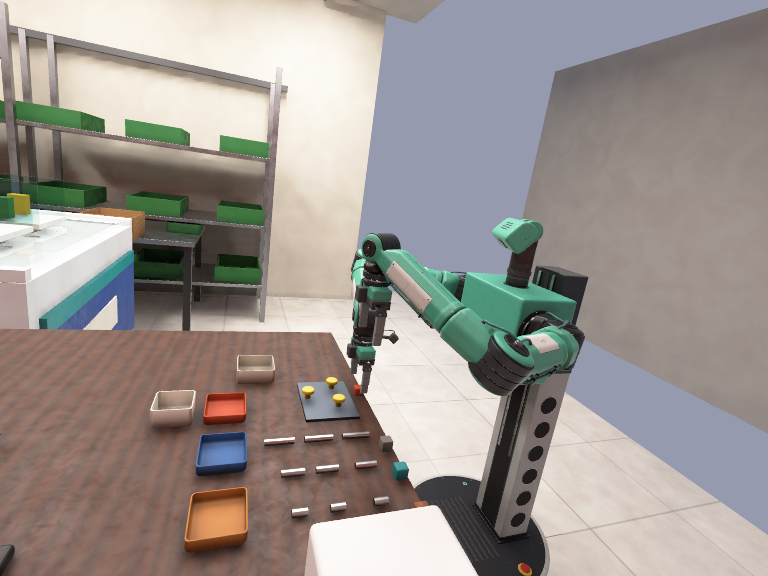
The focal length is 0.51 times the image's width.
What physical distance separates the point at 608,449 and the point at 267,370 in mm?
2528

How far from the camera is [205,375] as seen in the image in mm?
1220

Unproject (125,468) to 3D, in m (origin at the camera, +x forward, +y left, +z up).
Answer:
(0.821, 0.530, -0.370)

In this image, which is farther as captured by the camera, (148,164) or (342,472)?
(148,164)

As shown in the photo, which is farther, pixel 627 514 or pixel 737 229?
pixel 737 229

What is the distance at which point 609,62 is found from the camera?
15.941 ft

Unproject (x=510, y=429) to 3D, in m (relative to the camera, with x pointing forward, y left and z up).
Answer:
(1.472, -0.465, -0.520)

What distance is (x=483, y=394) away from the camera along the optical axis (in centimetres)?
320.9

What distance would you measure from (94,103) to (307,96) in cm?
204.0

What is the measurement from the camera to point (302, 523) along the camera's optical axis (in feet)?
2.471

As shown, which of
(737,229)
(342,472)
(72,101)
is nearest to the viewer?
(342,472)

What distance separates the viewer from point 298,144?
4514mm

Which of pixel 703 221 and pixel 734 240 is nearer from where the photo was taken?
pixel 734 240

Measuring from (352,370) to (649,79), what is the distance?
4995 mm

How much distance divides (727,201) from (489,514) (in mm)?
3760

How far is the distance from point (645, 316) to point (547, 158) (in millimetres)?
2668

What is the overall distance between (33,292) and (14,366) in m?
0.591

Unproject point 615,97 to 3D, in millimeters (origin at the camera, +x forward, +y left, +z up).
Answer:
(4756, -2749, 2262)

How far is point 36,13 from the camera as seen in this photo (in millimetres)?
3527

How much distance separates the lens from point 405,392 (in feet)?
10.037

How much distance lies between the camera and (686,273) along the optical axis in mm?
3907

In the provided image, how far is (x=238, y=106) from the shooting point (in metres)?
4.222

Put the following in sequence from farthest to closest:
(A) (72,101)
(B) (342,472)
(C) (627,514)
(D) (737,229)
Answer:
(A) (72,101) → (D) (737,229) → (C) (627,514) → (B) (342,472)
